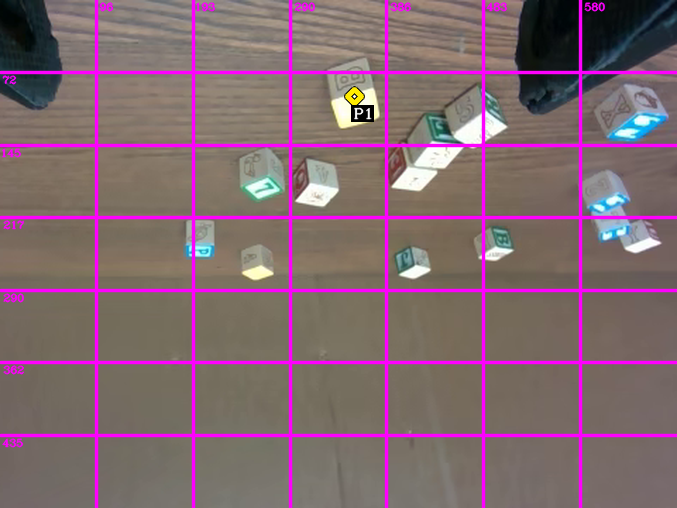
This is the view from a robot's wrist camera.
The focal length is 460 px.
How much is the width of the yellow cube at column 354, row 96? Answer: Approximately 2.9 centimeters.
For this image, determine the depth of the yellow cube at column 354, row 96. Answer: Approximately 30.6 centimeters.
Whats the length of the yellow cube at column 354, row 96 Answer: Approximately 4.3 centimeters.
